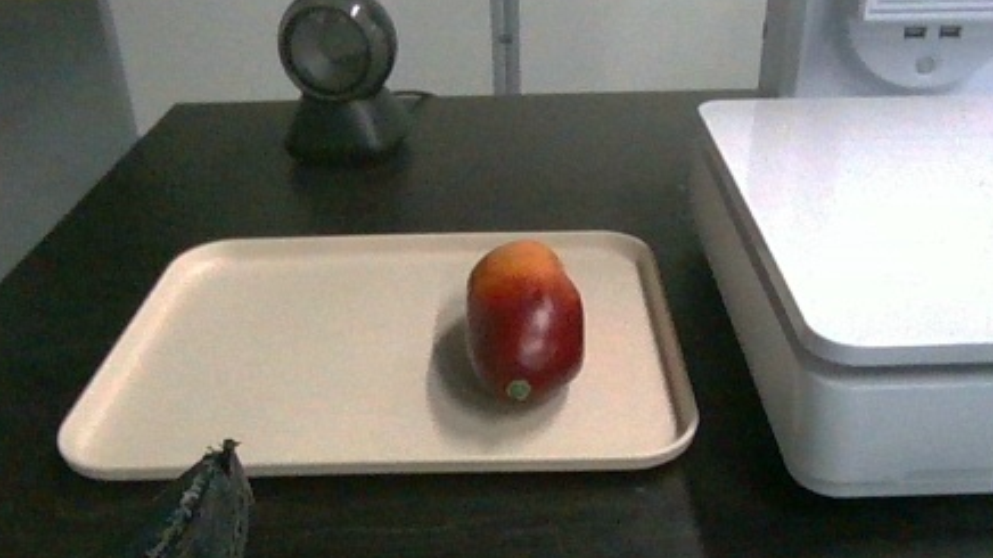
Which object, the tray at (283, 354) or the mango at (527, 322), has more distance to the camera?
tray
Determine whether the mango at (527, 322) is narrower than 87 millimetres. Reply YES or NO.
YES
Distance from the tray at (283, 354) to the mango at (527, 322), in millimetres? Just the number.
150
